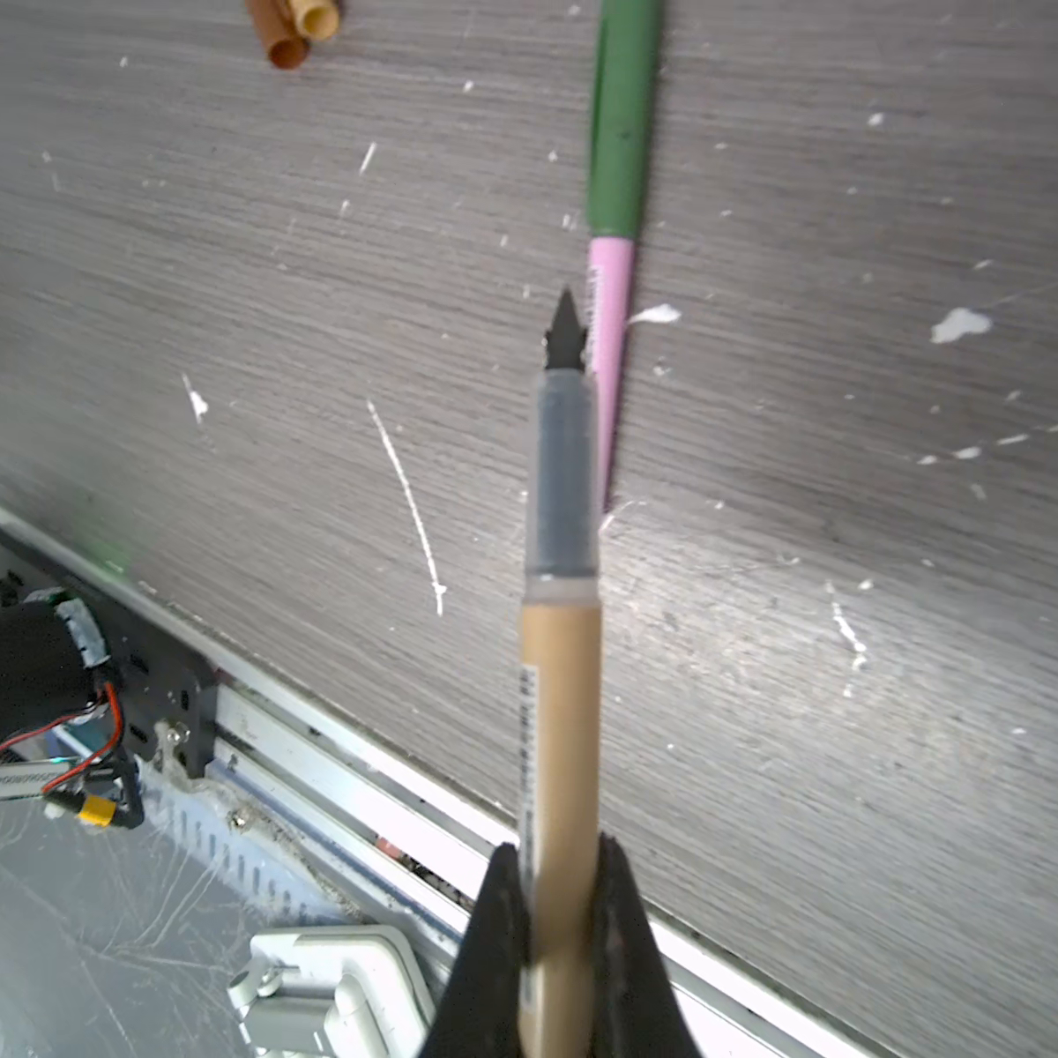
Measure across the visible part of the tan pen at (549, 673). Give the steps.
Real size ≈ 1.1 cm
Edges: (521, 673), (599, 674)
Size in pixels = √((599 − 521)² + (674 − 673)²) = 78 px
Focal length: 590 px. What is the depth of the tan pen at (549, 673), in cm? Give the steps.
Distance from the camera = focal length × real size / size in pixels = 590 × 1.1 / 78 = 8.3 cm
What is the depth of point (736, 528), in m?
0.172
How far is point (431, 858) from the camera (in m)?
0.250
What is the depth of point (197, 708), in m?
0.284
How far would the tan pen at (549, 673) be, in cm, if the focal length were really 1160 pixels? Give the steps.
Distance from the camera = focal length × real size / size in pixels = 1160 × 1.1 / 78 = 16.4 cm
